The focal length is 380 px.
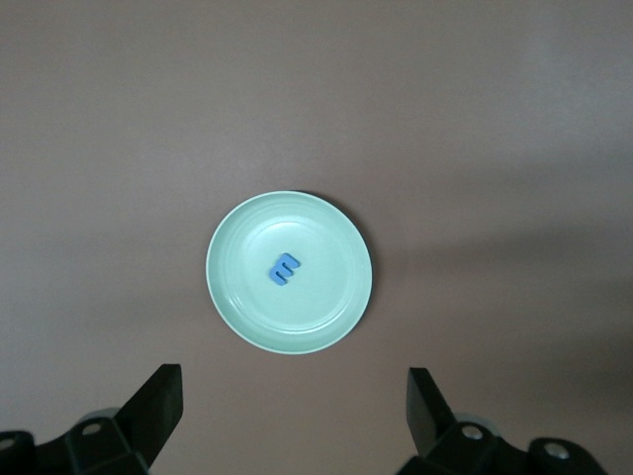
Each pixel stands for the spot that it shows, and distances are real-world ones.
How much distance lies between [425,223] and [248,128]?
236 mm

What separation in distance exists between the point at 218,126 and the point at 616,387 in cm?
56.8

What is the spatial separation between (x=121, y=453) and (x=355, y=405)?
1.484 ft

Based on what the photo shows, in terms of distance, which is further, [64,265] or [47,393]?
[47,393]

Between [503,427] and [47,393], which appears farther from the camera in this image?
[47,393]

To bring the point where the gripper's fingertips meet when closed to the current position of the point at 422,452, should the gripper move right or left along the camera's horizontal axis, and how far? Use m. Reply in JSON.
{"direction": "right", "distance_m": 0.042}

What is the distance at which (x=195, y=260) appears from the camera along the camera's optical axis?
0.492 m

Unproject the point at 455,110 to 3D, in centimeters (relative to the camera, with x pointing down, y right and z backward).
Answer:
(-14.5, 15.0, -42.1)

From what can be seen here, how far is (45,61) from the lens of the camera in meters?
0.469

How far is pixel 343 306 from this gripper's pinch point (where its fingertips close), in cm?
30.4

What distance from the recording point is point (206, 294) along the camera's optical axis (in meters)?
0.499

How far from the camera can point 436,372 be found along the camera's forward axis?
478 millimetres

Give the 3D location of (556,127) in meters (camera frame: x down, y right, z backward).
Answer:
(-0.124, 0.256, -0.411)

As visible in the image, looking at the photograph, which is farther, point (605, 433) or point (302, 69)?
point (605, 433)

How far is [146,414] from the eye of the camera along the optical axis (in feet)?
0.392

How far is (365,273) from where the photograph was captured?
44.6 centimetres

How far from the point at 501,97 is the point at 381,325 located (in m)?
0.293

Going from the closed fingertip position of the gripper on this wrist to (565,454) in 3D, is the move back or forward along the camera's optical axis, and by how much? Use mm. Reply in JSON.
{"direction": "back", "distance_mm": 71}

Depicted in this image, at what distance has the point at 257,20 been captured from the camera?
430mm

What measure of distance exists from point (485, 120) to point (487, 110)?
11 millimetres

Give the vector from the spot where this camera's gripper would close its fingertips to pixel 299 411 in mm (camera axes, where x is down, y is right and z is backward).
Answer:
(165, -17, -348)

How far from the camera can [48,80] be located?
473 mm

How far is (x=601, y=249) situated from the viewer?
42.7 cm

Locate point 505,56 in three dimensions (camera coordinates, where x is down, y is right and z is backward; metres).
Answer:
(-0.197, 0.198, -0.405)

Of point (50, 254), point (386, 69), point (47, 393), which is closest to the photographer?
point (386, 69)

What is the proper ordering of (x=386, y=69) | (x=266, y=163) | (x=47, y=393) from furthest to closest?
(x=47, y=393), (x=266, y=163), (x=386, y=69)

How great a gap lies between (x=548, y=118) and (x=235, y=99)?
1.145 feet
